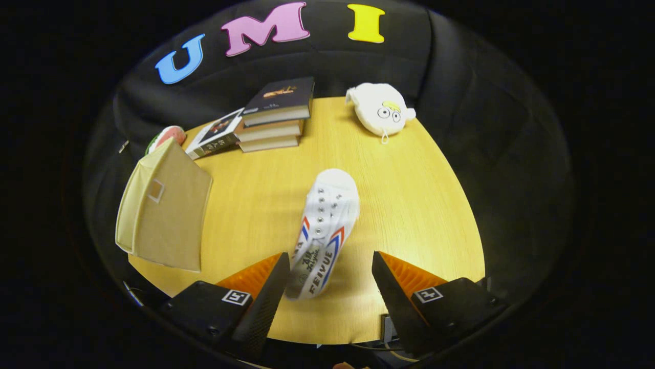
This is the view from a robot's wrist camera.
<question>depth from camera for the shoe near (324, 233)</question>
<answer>roughly 234 mm</answer>
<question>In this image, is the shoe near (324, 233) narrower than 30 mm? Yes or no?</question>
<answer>no</answer>
